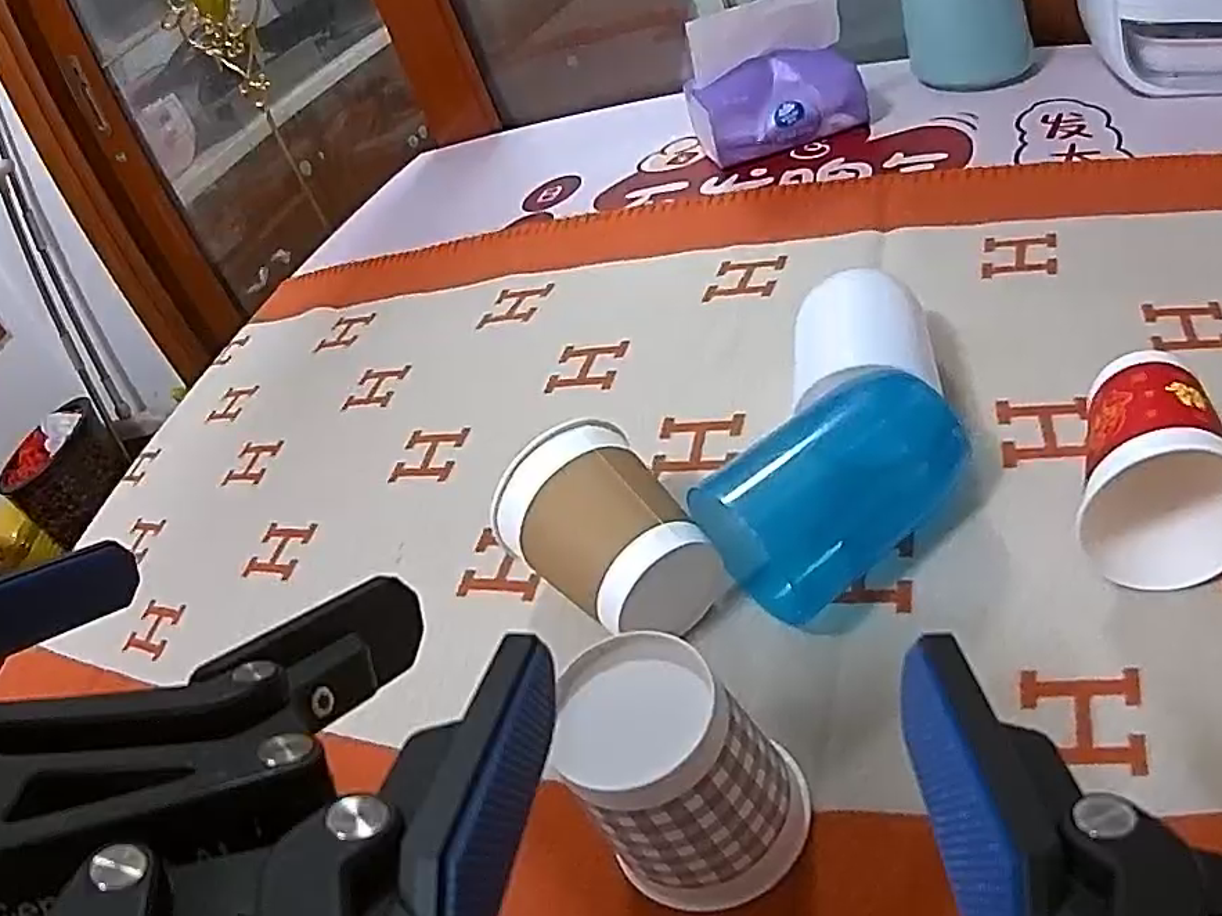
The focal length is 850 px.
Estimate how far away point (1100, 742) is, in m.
0.264
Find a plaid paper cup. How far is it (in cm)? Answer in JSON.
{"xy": [689, 775], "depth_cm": 21.6}
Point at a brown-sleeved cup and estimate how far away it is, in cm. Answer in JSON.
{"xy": [606, 512], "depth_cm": 33.2}
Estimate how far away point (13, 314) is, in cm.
124.5
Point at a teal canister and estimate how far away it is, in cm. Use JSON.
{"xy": [966, 7], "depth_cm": 62.9}
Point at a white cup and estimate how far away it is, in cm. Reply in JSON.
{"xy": [862, 325], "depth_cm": 38.1}
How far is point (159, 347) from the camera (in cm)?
130.9
